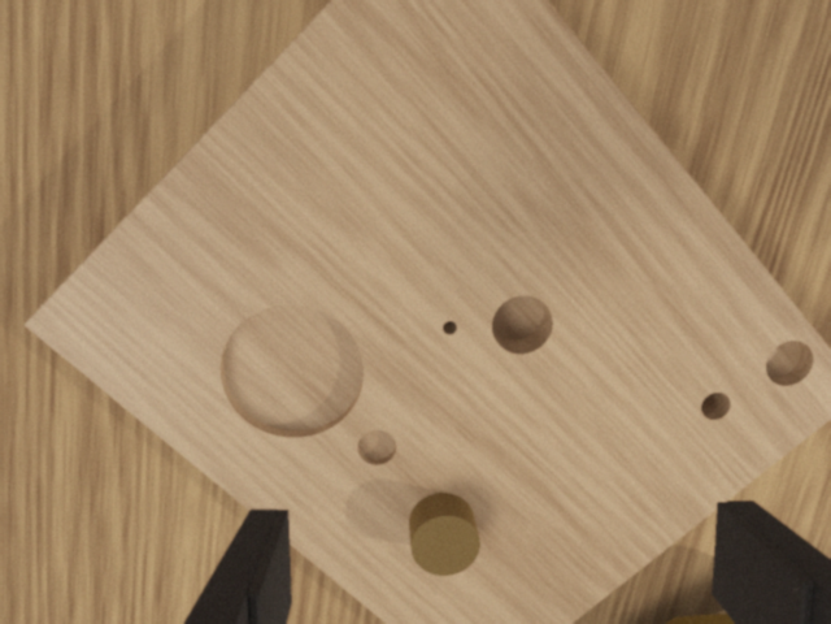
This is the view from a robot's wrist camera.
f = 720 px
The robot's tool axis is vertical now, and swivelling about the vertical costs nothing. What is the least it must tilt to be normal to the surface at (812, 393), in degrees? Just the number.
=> 0
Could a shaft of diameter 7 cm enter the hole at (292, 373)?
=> No.
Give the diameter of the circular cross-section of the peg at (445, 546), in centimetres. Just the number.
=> 2
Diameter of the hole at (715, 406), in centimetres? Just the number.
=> 1
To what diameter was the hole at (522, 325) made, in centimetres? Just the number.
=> 2
